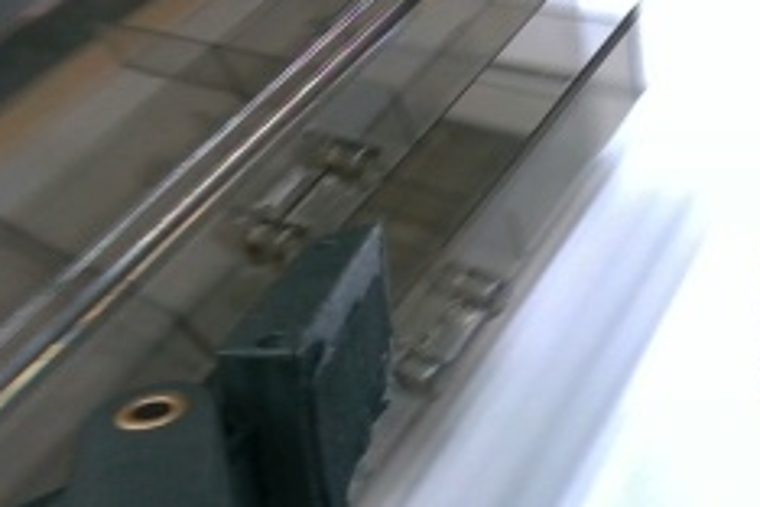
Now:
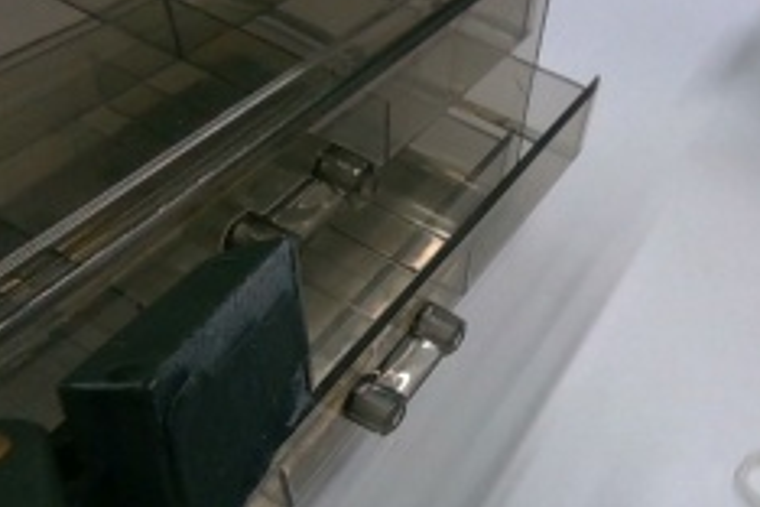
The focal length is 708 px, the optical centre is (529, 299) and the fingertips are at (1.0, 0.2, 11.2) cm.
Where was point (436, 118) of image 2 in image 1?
[470, 84]
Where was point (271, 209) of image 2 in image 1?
[286, 209]
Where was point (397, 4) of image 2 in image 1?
out of view
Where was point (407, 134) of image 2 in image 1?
[437, 107]
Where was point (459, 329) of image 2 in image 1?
[499, 289]
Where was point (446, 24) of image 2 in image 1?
out of view
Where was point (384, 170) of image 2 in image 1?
[418, 149]
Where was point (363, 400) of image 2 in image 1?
[404, 369]
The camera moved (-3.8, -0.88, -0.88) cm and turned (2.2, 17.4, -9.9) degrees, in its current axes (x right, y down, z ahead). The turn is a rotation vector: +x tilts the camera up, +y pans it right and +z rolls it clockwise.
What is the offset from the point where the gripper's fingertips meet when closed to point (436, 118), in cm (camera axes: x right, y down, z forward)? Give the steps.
In image 1: (470, 84)
Lens distortion: small
With the camera's turn undone = (470, 84) rotated by (-2.2, -17.4, 9.9) degrees = (283, 74)
Parallax in x = 283 - 436 = -153 px
Pixels from centre = 283 - 529 = -246 px
Depth = (focal length * move right - pixels from centre * move ahead) / parallax = (708 * (-3.8) - (-246) * (-0.88)) / (-153) = (-2690.4 - 216.48) / (-153) = -2906.88 / (-153) = 19.0 cm
Right of the camera = (x - centre x) * depth / focal length = (436 - 529) * 19.0 / 708 = -2.5 cm
Down from the camera = (y - centre y) * depth / focal length = (118 - 299) * 19.0 / 708 = -4.9 cm
From the fingertips = (right, down, depth) - fingertips = (-2.5, -4.9, 19.0) - (1.0, 0.2, 11.2) = (-3.5, -5.1, 7.8) cm
Between the fingers? no
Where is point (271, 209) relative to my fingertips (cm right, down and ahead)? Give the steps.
In image 1: (286, 209)
Lens distortion: small
With the camera's turn undone = (286, 209) rotated by (-2.2, -17.4, 9.9) degrees = (33, 156)
Parallax in x = 33 - 271 = -238 px
Pixels from centre = 33 - 529 = -496 px
Depth = (focal length * move right - pixels from centre * move ahead) / parallax = (708 * (-3.8) - (-496) * (-0.88)) / (-238) = (-2690.4 - 436.48) / (-238) = -3126.88 / (-238) = 13.1 cm
Right of the camera = (x - centre x) * depth / focal length = (271 - 529) * 13.1 / 708 = -4.8 cm
Down from the camera = (y - centre y) * depth / focal length = (209 - 299) * 13.1 / 708 = -1.7 cm
From the fingertips = (right, down, depth) - fingertips = (-4.8, -1.7, 13.1) - (1.0, 0.2, 11.2) = (-5.8, -1.9, 1.9) cm
Between the fingers? no
